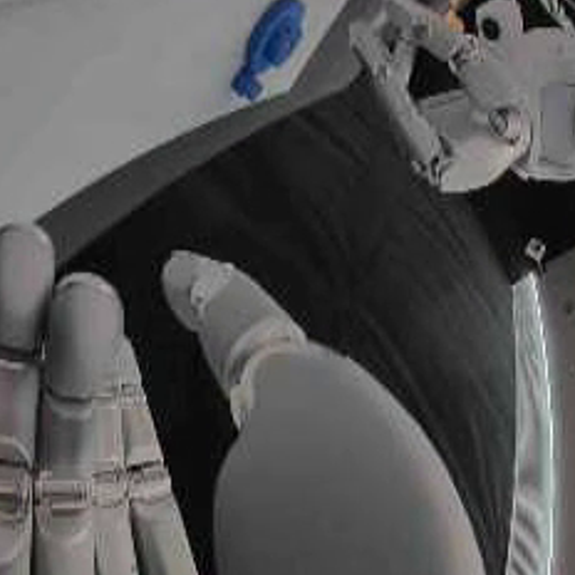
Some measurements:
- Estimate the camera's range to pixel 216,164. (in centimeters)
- 87.4 cm
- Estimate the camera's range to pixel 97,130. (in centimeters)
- 16.9 cm
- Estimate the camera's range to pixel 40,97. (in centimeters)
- 11.6 cm
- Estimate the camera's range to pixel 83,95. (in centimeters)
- 14.0 cm
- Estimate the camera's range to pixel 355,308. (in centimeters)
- 103.7 cm
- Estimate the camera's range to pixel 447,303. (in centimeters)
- 154.8 cm
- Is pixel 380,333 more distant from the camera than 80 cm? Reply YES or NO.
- YES
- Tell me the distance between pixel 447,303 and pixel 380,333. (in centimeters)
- 65.6 cm
